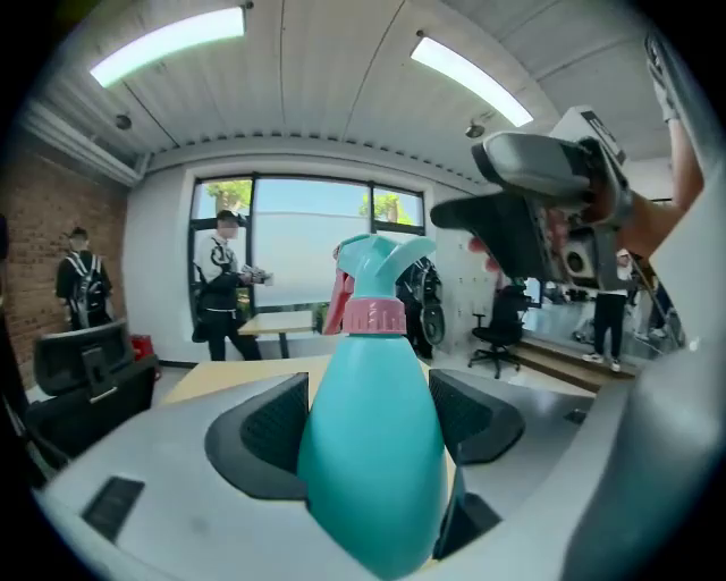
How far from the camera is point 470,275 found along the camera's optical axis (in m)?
2.203

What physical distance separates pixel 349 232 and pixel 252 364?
84.42 inches

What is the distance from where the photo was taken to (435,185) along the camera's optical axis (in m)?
2.470

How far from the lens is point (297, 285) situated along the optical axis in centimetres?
226.2

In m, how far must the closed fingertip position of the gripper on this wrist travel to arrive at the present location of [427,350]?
2.522

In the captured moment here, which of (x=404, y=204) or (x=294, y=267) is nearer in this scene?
(x=294, y=267)

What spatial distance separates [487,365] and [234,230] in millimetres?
3121

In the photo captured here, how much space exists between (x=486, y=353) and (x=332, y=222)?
2.743m

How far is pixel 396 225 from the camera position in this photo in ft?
8.550

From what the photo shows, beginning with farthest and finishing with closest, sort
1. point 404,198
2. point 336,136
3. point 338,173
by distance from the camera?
point 404,198 > point 338,173 > point 336,136

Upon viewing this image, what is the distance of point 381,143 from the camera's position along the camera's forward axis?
186.7 cm

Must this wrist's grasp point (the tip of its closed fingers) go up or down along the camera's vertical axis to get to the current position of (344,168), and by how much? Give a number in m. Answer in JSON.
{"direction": "up", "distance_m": 1.688}

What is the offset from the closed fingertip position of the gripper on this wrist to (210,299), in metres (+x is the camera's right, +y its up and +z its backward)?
(-1.260, -0.019, -0.984)

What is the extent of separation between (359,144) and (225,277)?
2.239 meters

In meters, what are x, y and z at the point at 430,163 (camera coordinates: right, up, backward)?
(1.000, 1.990, -2.263)

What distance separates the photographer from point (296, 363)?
697 millimetres

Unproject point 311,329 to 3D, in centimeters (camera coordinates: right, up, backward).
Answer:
(-45.6, -32.7, -135.3)

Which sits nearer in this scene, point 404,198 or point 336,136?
point 336,136

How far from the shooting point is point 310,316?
1.648 m

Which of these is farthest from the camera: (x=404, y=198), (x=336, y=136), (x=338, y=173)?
(x=404, y=198)

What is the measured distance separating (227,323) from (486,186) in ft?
14.355

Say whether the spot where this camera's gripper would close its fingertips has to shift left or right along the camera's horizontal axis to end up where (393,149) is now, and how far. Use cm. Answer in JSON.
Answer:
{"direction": "right", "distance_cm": 35.2}

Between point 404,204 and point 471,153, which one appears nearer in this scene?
point 471,153

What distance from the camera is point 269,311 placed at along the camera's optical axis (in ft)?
7.098

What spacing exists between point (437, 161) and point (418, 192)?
61.0 cm

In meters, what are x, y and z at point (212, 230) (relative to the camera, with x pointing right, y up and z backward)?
(-2.081, 0.798, -1.789)

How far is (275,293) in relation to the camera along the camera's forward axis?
217.2cm
